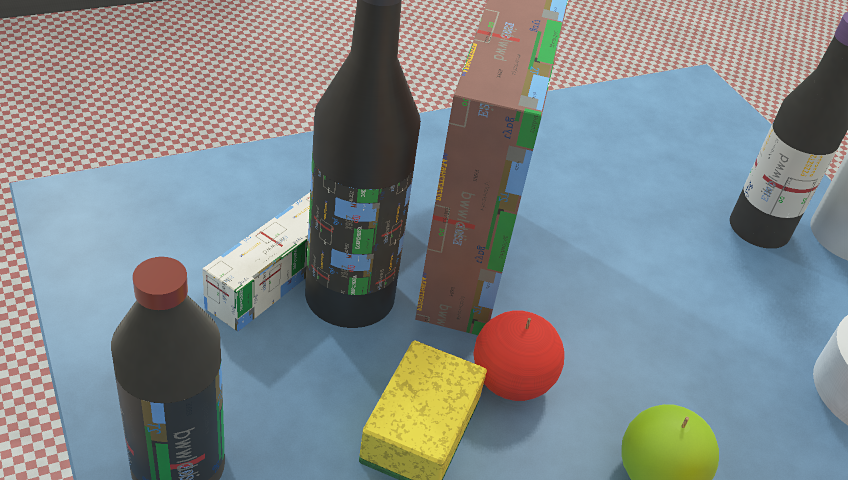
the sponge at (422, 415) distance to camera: 68.5 cm.
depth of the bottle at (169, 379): 56.6 cm.
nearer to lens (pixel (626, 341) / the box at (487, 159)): The box at (487, 159).
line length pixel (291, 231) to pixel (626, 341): 29.6 cm.
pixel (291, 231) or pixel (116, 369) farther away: Pixel (291, 231).
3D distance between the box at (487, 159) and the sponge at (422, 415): 18.7 cm.
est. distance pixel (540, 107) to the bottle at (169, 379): 29.6 cm.
